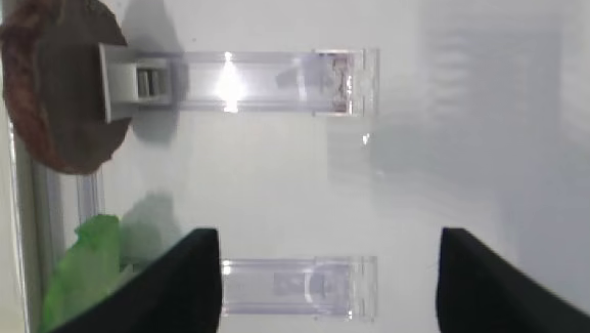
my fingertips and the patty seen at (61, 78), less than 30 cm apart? Yes.
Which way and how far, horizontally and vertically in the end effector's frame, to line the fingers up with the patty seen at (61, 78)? 11.3 cm to the left, 2.1 cm up.
